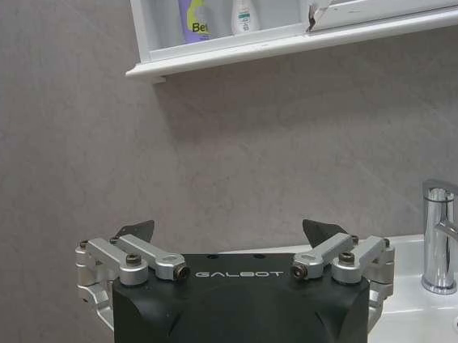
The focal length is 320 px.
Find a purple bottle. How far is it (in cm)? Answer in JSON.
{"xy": [196, 31], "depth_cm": 53.5}
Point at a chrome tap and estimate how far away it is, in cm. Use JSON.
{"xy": [442, 233], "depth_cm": 51.3}
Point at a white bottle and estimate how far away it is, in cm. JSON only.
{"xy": [244, 21], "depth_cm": 53.9}
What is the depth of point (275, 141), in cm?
61.7
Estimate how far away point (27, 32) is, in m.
0.660
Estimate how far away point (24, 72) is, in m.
0.673
